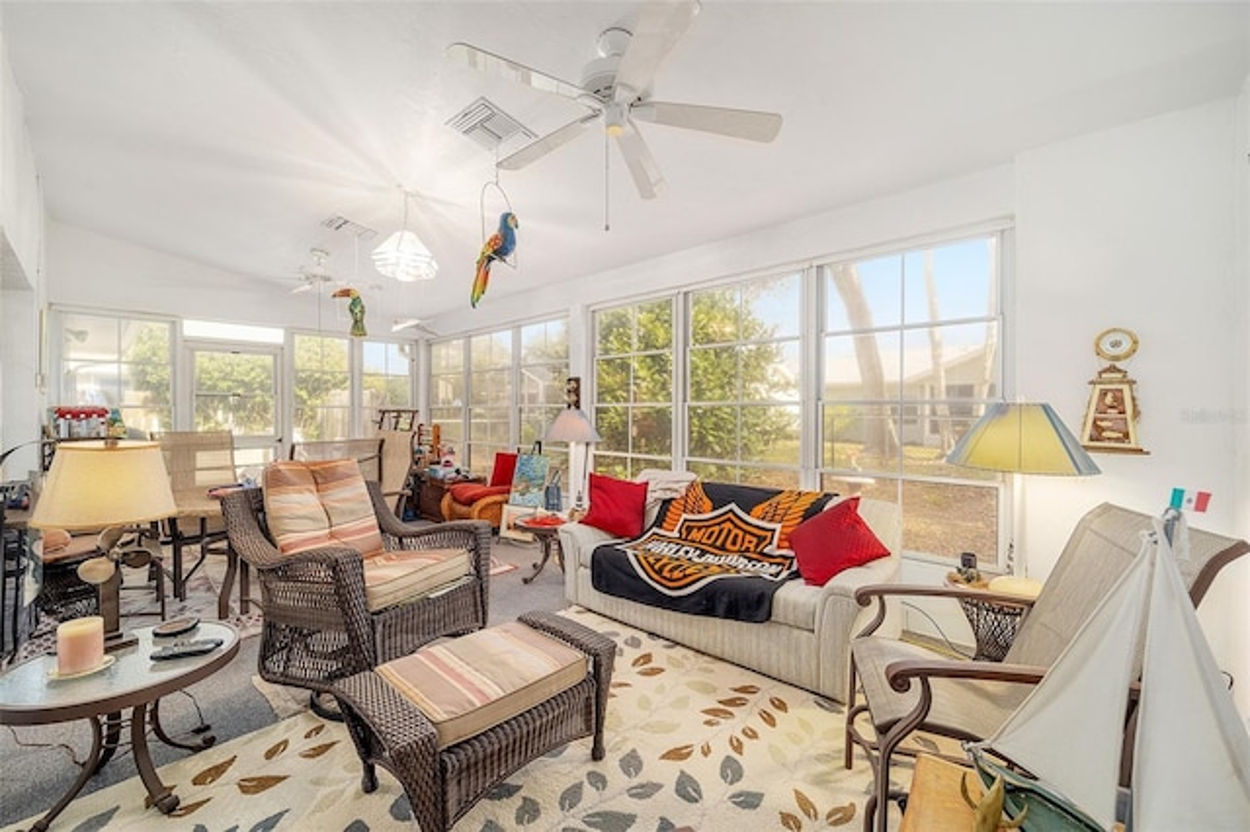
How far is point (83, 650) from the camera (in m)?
1.588
